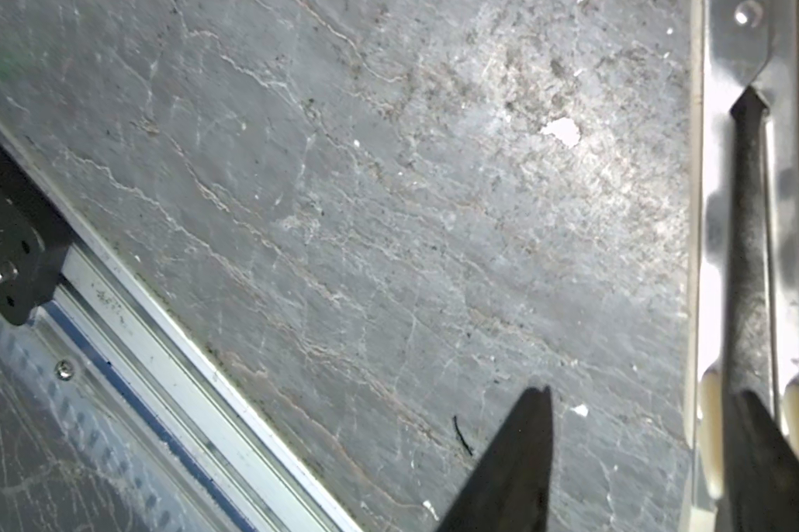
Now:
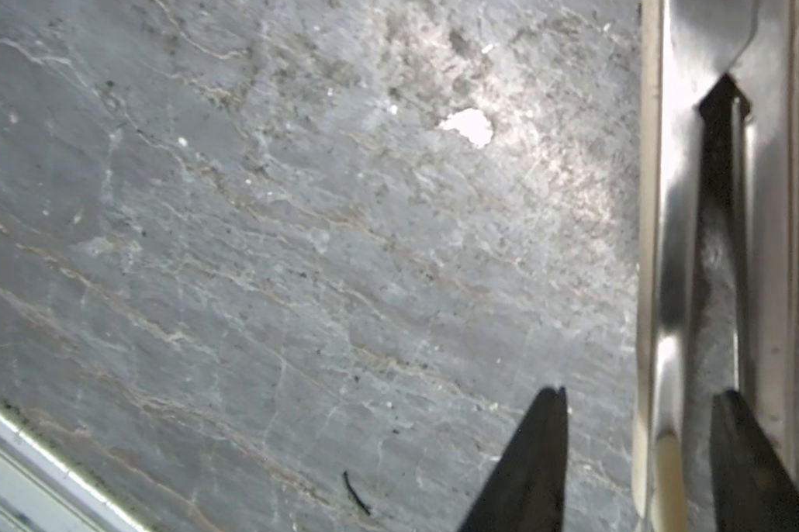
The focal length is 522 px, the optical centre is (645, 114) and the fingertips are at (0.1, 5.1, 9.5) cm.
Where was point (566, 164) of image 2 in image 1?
[634, 160]
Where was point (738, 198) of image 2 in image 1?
[764, 189]
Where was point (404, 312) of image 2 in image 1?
[508, 280]
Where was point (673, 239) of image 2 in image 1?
[713, 221]
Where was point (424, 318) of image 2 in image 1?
[523, 285]
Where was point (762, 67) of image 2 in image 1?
[777, 81]
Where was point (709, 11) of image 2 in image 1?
[736, 41]
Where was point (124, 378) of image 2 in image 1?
[296, 329]
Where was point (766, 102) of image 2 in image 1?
[780, 108]
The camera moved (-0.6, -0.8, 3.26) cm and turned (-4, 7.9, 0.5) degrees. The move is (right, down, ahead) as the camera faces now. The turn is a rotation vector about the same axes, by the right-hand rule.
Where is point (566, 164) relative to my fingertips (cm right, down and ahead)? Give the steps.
Same point in image 1: (634, 160)
Lens distortion: small
Without the rotation = (634, 160) rotated by (4, -7.9, -0.5) degrees = (562, 124)
Parallax in y = 124 − 164 = -40 px
Pixels from centre = 124 − 114 = 10 px
Depth = (focal length × move down − pixels from centre × move ahead) ÷ parallax = (522 × (-0.8) − 10 × 3.26) ÷ (-40) = (-417.6 − 32.6) ÷ (-40) = -450.2 ÷ (-40) = 11.3 cm
Right of the camera = (x − centre x) × depth ÷ focal length = (566 − 645) × 11.3 ÷ 522 = -1.7 cm
Down from the camera = (y − centre y) × depth ÷ focal length = (164 − 114) × 11.3 ÷ 522 = 1.1 cm
From the fingertips = (right, down, depth) − fingertips = (-1.7, 1.1, 11.3) − (0.1, 5.1, 9.5) = (-1.8, -4.0, 1.8) cm
If I closed now, would that point be between the fingertips? no
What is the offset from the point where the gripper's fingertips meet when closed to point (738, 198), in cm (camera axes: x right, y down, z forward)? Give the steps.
Same point in image 1: (764, 189)
Lens distortion: small
Without the rotation = (764, 189) rotated by (4, -7.9, -0.5) degrees = (690, 150)
Parallax in x = 690 − 738 = -48 px
Pixels from centre = 690 − 645 = 45 px
Depth = (focal length × move right − pixels from centre × move ahead) ÷ parallax = (522 × (-0.6) − 45 × 3.26) ÷ (-48) = (-313.2 − 146.7) ÷ (-48) = -459.9 ÷ (-48) = 9.6 cm
Right of the camera = (x − centre x) × depth ÷ focal length = (738 − 645) × 9.6 ÷ 522 = 1.7 cm
Down from the camera = (y − centre y) × depth ÷ focal length = (198 − 114) × 9.6 ÷ 522 = 1.5 cm
From the fingertips = (right, down, depth) − fingertips = (1.7, 1.5, 9.6) − (0.1, 5.1, 9.5) = (1.6, -3.6, 0.1) cm
If I closed now, would that point be between the fingertips? no
